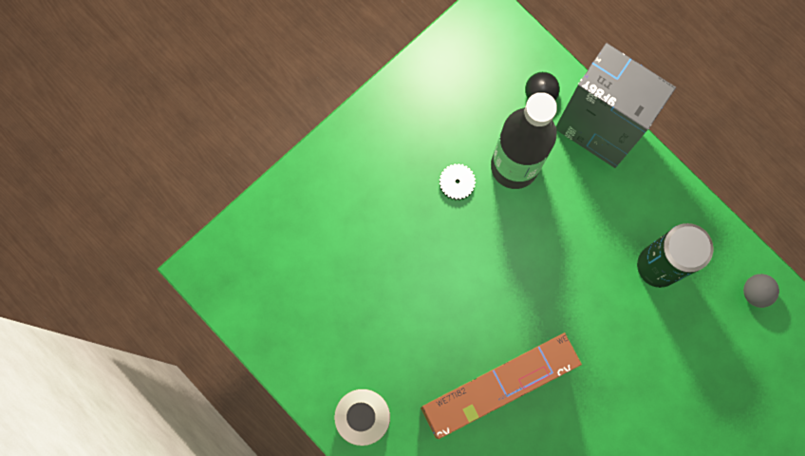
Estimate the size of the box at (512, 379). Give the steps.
Physical size ~ 17.8 cm
Endpoints: (428, 423), (573, 348)
Size in pixels = sqrt((573 - 428)**2 + (423 - 348)**2) = 163 px
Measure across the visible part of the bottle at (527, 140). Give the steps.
Physical size ~ 5.7 cm
Endpoints: (502, 128), (550, 152)
Size in pixels = sqrt((550 - 502)**2 + (152 - 128)**2) = 54 px
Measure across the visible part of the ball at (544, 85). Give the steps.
Physical size ~ 4.0 cm
Endpoints: (526, 84), (559, 87)
Size in pixels = sqrt((559 - 526)**2 + (87 - 84)**2) = 33 px
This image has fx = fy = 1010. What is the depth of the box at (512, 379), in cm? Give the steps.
Depth = focal length * physical size / size in pixels = 1010 * 17.8 / 163 = 110.3 cm
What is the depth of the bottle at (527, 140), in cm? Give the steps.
Depth = focal length * physical size / size in pixels = 1010 * 5.7 / 54 = 106.6 cm
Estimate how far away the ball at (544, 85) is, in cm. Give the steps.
Depth = focal length * physical size / size in pixels = 1010 * 4.0 / 33 = 122.4 cm
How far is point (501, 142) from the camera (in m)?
1.12
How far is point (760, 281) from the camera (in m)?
1.18
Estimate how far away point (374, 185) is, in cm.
123.8
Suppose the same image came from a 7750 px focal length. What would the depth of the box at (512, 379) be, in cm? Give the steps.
Depth = focal length * physical size / size in pixels = 7750 * 17.8 / 163 = 846.3 cm
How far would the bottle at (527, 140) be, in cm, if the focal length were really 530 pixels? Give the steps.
Depth = focal length * physical size / size in pixels = 530 * 5.7 / 54 = 55.9 cm
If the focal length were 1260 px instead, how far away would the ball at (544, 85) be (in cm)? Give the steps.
Depth = focal length * physical size / size in pixels = 1260 * 4.0 / 33 = 152.7 cm
